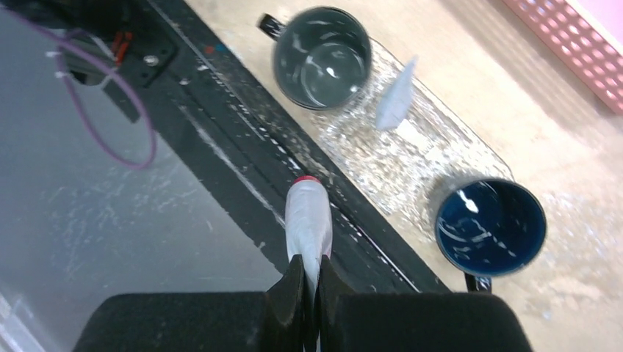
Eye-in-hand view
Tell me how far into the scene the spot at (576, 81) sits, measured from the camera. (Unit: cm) about 32.2 cm
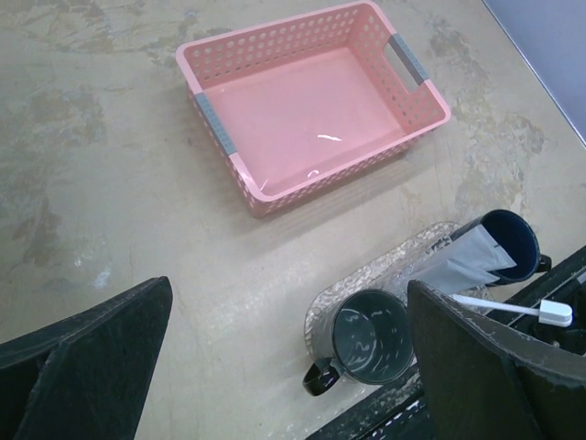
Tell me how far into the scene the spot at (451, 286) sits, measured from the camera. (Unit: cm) about 36.5 cm
